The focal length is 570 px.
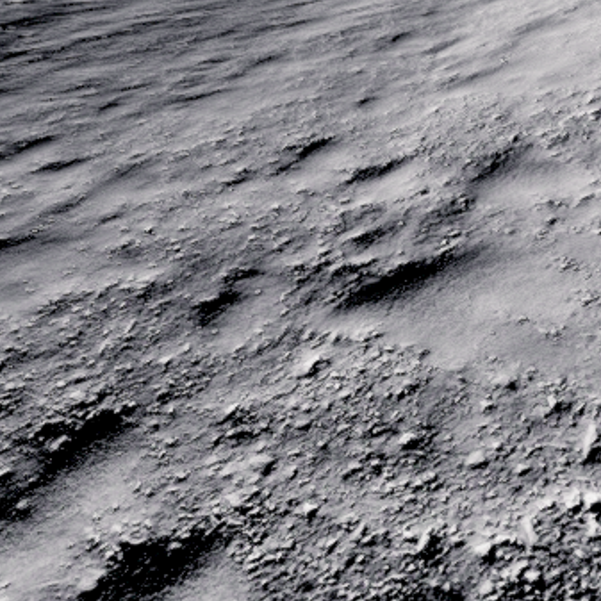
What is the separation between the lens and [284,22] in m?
11.8

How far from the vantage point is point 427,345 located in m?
3.46

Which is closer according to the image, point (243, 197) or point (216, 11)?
point (243, 197)

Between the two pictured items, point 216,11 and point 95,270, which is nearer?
point 95,270

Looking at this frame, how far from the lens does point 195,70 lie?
979 centimetres

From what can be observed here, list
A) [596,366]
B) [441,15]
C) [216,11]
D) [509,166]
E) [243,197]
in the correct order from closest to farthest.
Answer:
[596,366], [509,166], [243,197], [441,15], [216,11]

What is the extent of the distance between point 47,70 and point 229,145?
612cm

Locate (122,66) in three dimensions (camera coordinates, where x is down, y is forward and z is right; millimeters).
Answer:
(-4288, 10450, -3265)

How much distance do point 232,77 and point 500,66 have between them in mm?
4188

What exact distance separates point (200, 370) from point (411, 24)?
8.27 metres

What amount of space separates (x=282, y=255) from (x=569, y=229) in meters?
2.18

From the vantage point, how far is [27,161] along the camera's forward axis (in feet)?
24.3

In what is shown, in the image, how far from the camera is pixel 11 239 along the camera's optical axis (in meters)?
5.78

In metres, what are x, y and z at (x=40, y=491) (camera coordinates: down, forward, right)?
(1.07, 3.24, -1.46)

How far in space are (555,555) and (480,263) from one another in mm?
2077

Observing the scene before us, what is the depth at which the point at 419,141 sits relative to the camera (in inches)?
233

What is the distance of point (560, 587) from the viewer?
2277mm

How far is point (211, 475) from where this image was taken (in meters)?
3.13

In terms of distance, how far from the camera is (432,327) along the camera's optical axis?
358cm

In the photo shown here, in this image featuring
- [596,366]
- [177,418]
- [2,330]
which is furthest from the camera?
[2,330]

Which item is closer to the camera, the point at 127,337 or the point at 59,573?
the point at 59,573

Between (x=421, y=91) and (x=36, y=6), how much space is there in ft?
45.0

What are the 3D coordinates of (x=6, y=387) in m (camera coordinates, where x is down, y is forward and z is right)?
(0.60, 4.00, -2.04)
